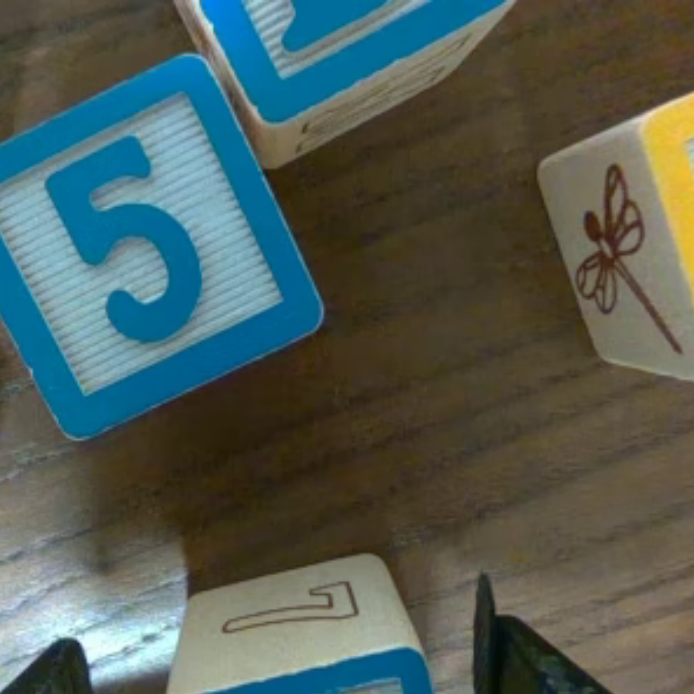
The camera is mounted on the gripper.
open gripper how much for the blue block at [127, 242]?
2.9 centimeters
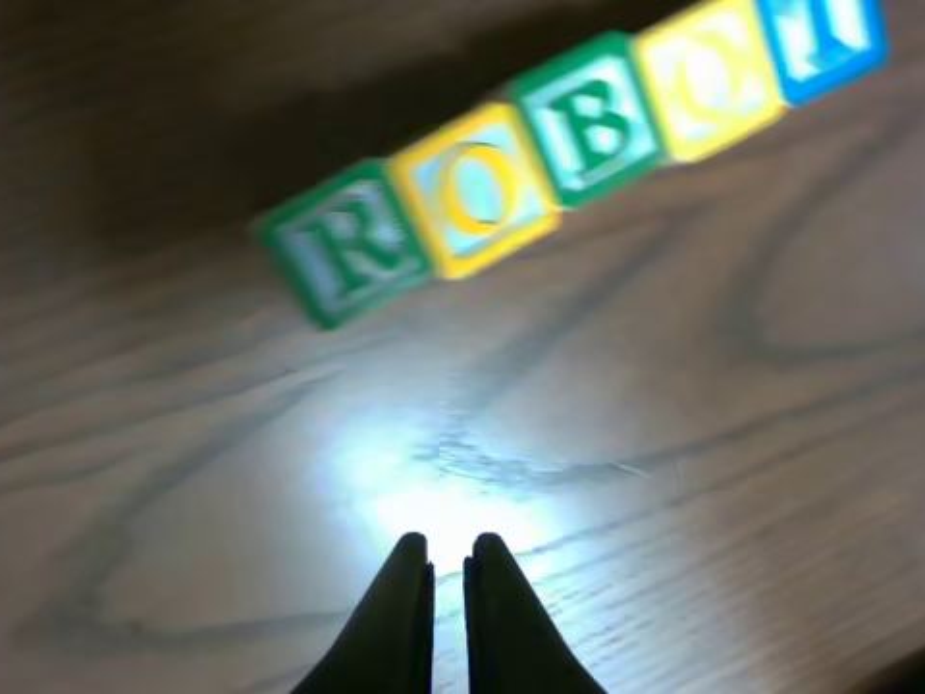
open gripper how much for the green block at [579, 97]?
2.8 centimeters
